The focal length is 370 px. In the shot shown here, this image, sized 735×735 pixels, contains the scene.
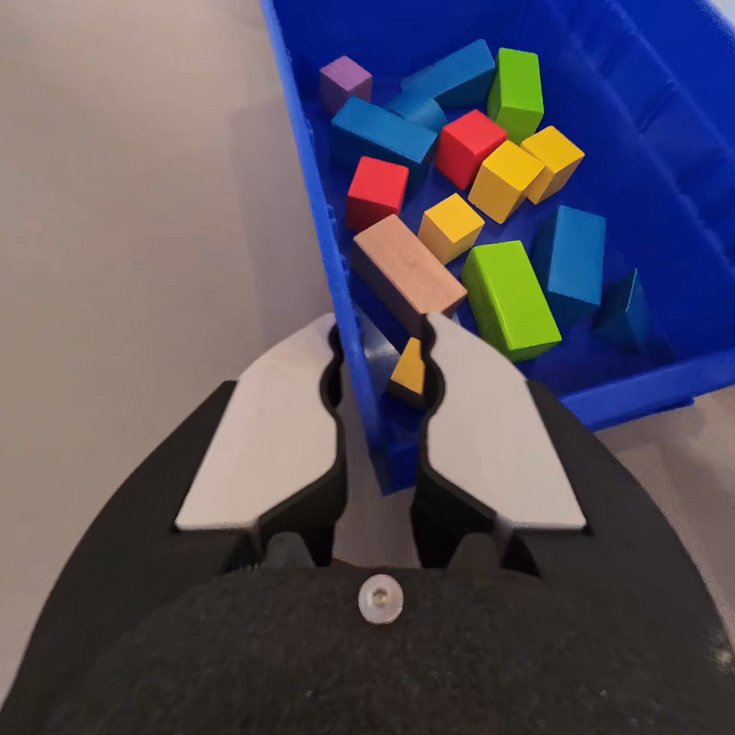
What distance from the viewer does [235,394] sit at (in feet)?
0.30

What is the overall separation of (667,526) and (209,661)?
71mm

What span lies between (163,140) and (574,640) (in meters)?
0.31

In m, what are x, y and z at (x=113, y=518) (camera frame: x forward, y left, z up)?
(0.067, 0.043, -0.025)

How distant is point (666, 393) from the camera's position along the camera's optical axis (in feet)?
0.49

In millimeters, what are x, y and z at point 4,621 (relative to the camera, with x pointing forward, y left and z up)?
(164, 145, -101)

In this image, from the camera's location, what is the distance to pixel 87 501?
0.582 ft

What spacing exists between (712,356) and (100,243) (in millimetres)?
321

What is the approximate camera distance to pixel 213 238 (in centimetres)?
22.1

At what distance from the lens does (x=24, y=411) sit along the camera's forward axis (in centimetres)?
18.7

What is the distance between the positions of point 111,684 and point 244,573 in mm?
16

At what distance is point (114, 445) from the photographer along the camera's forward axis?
18.5 cm

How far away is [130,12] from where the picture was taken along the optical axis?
0.905 ft

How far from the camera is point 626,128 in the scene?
204 mm

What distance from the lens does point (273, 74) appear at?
265mm

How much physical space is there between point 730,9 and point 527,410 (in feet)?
1.82

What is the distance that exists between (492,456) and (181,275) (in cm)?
20.3

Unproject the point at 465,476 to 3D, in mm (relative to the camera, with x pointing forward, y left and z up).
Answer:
(70, -19, -20)
